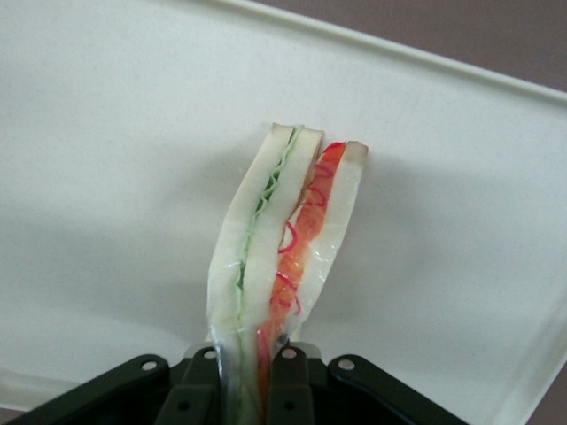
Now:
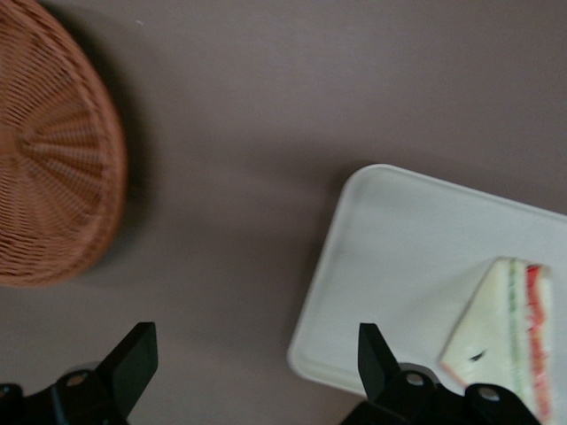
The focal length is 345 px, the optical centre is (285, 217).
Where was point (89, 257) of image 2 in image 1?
out of view
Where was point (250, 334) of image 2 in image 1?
out of view
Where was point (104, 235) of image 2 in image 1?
out of view
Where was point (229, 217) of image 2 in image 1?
out of view
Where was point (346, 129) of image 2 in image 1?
out of view
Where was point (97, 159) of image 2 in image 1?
out of view
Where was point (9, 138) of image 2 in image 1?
out of view
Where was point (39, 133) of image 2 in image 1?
out of view
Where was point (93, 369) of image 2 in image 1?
on the gripper
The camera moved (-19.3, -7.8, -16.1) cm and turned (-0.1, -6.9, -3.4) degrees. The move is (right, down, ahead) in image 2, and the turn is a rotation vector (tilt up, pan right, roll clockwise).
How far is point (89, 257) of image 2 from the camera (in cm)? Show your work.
In image 1: out of view, so can't triangulate
Depth ≈ 33.6 cm
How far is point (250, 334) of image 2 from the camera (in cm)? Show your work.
In image 1: out of view, so can't triangulate
Depth ≈ 41.1 cm
